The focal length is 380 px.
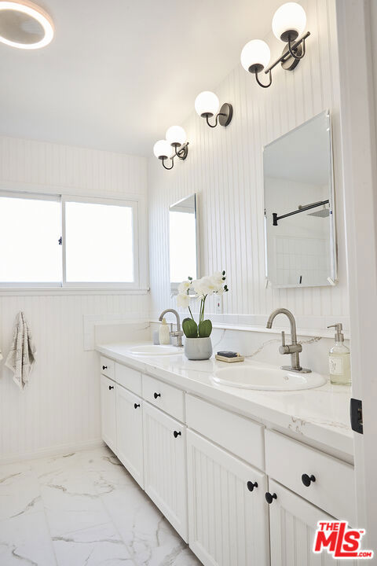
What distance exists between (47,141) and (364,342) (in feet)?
9.72

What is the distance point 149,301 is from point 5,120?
1732 millimetres

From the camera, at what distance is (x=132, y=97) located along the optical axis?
7.86ft

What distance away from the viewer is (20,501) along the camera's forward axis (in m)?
2.23

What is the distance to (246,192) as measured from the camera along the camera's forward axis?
6.59ft

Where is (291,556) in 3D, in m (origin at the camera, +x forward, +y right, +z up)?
(1.05, 0.29, -0.76)

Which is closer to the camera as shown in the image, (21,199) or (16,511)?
(16,511)

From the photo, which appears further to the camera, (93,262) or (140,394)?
(93,262)

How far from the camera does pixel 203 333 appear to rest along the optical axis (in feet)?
6.57

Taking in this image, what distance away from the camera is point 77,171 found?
3.10 m

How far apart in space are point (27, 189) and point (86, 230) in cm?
53

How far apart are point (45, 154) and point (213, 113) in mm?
1538

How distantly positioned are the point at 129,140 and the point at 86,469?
2467mm

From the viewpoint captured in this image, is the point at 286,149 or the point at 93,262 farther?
the point at 93,262

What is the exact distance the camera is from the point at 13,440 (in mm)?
2801

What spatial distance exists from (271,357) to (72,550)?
50.9 inches

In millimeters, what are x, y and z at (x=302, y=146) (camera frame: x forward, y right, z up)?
(1629, 491, 586)

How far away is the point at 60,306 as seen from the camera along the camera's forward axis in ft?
9.84

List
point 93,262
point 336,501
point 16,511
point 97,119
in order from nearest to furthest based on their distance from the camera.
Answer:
point 336,501
point 16,511
point 97,119
point 93,262

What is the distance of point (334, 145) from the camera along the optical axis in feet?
4.80

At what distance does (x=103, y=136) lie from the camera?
2.92m

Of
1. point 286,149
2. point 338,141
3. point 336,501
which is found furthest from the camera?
point 286,149

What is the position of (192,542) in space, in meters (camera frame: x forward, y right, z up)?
(1.58, 0.01, -1.08)
